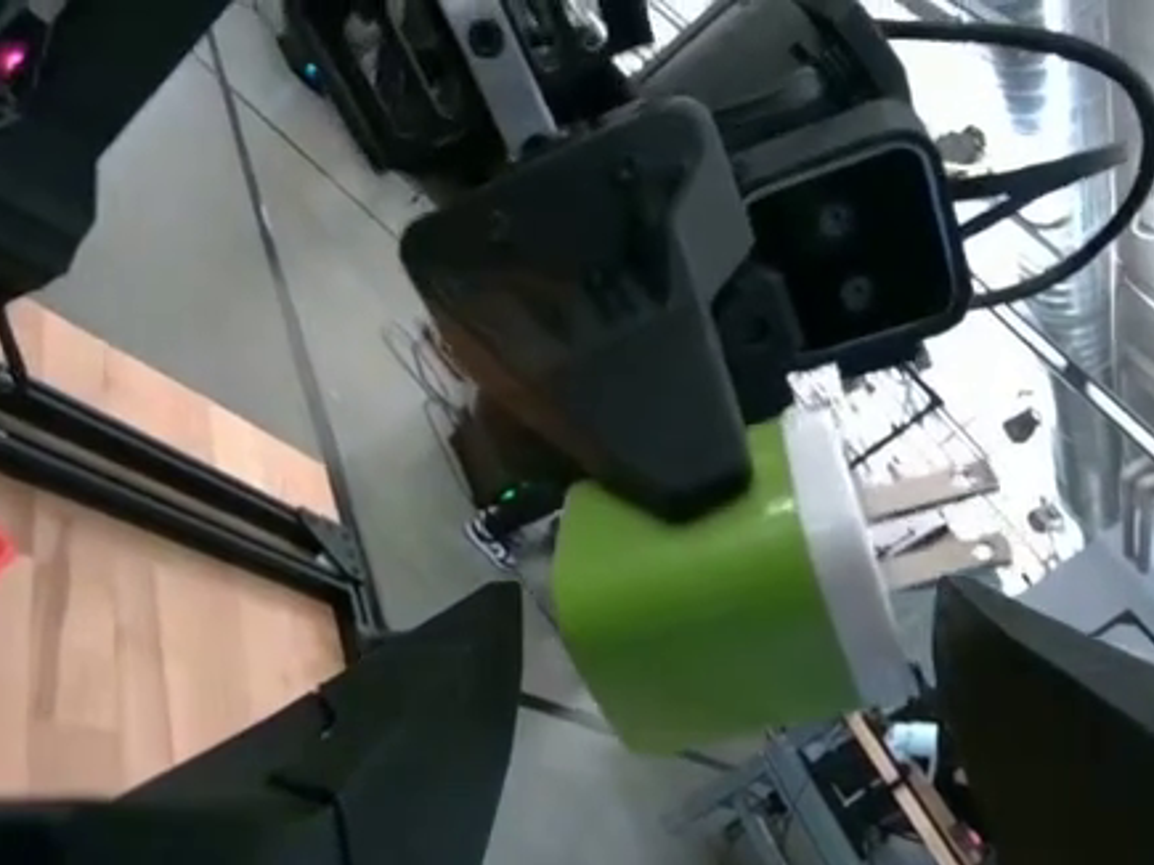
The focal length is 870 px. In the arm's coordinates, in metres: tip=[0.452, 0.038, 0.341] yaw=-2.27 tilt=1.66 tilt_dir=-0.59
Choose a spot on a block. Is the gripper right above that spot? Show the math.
Block: pixel (701, 600)
Going straight down, the gripper lands at: (672, 670)
Gap right in the image ≈ -0.007 m, after correcting for the viewing angle (in raw pixels, the point is right of the landing spot)
Gap up in the image ≈ -0.009 m, after correcting for the viewing angle (in raw pixels, the point is above the landing spot)
Image right, in the arm's axes = (cos(yaw), sin(yaw)) = (cos(-2.27), sin(-2.27)) = (-0.644, -0.765)
Image up, in the arm's axes = (-sin(yaw), cos(yaw)) = (0.765, -0.644)
Move = gap right · image right + gap up · image up = -0.007 · (-0.644, -0.765) + (-0.009) · (0.765, -0.644) = (-0.002, 0.011) m
New position = tip + move = (0.452, 0.038) + (-0.002, 0.011) = (0.450, 0.049) m
Length of the move = √((-0.002)² + 0.011²) = 0.011 m
Lined up (within 0.02 m)? 0.011 < 0.02, so yes
